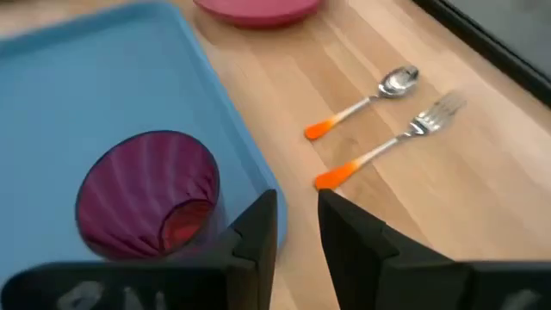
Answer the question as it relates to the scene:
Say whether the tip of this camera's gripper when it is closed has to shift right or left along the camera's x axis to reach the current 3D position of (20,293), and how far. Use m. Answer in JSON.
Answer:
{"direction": "left", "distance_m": 0.042}

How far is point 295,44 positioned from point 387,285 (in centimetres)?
40.2

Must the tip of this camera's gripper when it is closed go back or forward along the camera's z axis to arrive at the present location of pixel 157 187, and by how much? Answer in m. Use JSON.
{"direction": "forward", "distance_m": 0.099}

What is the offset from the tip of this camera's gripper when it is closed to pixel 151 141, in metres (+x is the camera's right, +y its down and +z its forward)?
(-0.100, -0.028, 0.092)

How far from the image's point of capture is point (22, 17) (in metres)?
0.480

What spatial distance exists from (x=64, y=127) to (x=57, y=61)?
132mm

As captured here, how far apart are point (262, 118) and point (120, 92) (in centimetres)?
20.1

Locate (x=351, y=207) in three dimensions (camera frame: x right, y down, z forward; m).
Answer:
(0.024, 0.017, 0.090)

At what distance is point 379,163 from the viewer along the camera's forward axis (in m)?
0.305

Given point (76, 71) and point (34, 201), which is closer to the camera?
point (34, 201)

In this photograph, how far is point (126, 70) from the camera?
402mm

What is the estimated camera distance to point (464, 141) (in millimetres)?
317

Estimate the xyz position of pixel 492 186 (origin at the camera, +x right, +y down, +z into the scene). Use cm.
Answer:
(22.4, 3.3, 28.8)

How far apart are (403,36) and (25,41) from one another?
0.563 m

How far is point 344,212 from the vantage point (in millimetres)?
85

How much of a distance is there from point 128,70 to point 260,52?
0.191 metres

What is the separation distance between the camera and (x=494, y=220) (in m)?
0.269

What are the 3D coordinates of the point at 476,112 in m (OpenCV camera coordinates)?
(0.243, -0.051, 0.338)

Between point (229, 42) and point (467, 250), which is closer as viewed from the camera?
point (467, 250)

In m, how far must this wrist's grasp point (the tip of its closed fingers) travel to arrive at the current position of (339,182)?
0.190

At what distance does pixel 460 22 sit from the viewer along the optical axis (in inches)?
15.79

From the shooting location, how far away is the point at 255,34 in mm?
424

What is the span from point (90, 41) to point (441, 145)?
1.694 feet

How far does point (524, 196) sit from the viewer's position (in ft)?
0.927

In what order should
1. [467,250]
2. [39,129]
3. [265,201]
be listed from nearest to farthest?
[265,201], [467,250], [39,129]

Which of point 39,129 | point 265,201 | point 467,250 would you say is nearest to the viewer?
point 265,201

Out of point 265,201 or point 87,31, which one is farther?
point 87,31
